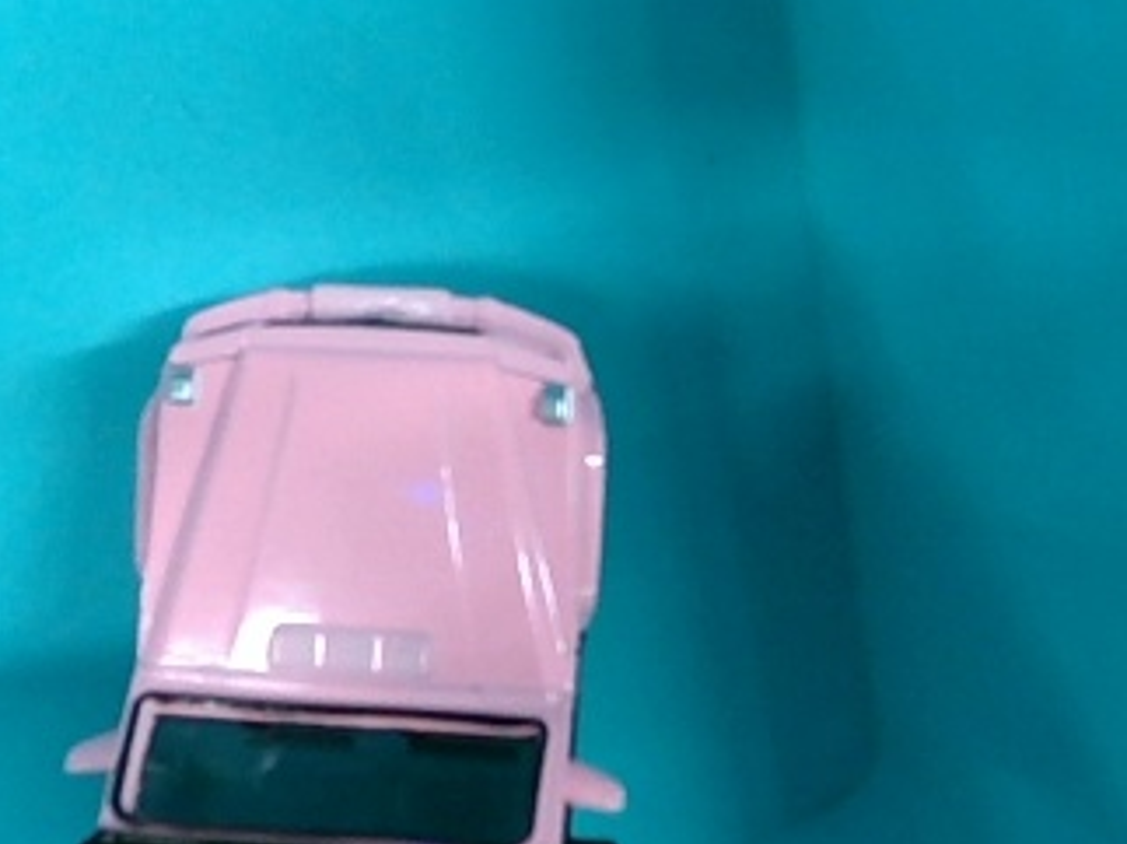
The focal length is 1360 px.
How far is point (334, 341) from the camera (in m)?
0.14
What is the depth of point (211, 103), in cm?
15.5
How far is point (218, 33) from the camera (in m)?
0.15
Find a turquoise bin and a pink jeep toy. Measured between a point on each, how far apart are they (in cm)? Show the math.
Turquoise bin: at (974, 15), depth ≈ 15.0 cm
Pink jeep toy: at (369, 460), depth ≈ 14.0 cm
Gap in the image plane ≈ 8.3 cm
Depth gap = 15.0 - 14.0 = 1.0 cm
Total distance = sqrt(gap in the image plane^2 + depth gap^2) = sqrt(8.3^2 + 1.0^2) = 8.4 cm
